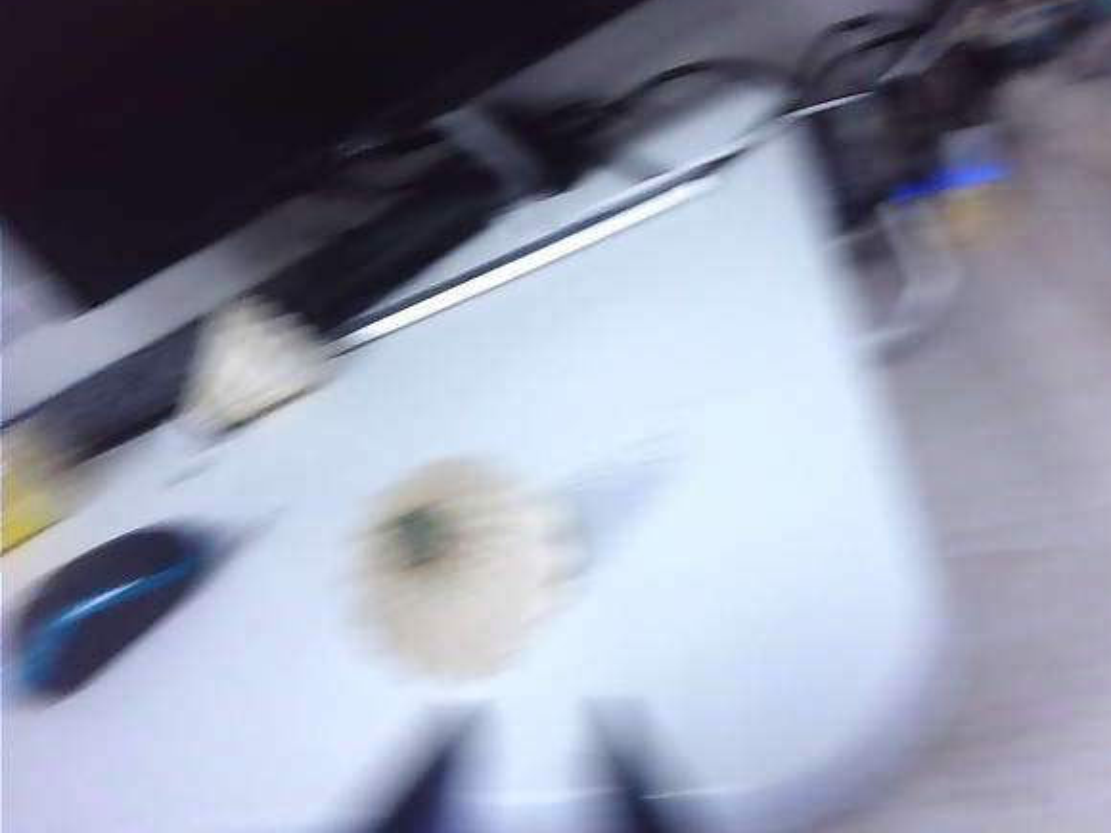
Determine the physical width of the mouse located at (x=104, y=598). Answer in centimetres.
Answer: 4.5
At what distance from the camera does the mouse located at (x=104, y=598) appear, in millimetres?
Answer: 362
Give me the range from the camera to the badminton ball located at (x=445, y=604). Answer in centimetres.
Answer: 28.4
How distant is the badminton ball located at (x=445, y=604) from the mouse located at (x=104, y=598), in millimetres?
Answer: 176
